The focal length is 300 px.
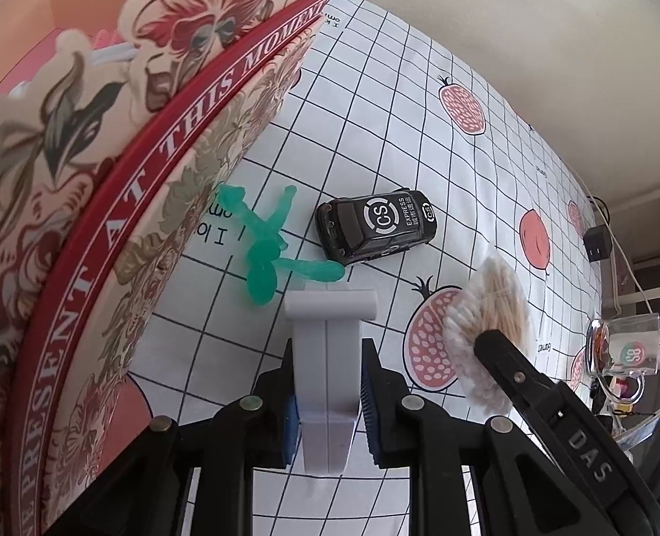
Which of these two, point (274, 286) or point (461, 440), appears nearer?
point (461, 440)

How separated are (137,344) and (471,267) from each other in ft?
0.672

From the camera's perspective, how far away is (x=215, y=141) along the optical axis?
0.244ft

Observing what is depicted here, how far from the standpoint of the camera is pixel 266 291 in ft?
0.426

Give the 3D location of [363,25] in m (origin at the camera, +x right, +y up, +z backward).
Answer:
(0.032, 0.229, -0.209)

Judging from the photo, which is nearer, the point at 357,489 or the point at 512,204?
the point at 357,489

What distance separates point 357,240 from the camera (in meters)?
0.130

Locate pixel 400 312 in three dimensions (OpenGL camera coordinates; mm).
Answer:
(40, -25, -162)

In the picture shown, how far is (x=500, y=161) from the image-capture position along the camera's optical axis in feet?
0.785

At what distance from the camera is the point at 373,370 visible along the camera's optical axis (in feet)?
0.309

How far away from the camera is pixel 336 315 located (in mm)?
77

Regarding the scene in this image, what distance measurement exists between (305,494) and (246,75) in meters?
0.180

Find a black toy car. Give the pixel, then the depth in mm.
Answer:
(377, 224), 130 mm

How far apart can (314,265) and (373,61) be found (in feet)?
0.601

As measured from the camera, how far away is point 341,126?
0.170m

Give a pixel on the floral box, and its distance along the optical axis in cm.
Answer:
(102, 239), 4.2 cm

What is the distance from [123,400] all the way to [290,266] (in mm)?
103

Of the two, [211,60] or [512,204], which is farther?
[512,204]

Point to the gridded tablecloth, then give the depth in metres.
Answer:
(377, 109), 0.186 metres

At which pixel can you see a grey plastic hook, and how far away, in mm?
(329, 364), 82 mm

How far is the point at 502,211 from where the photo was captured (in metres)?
0.223
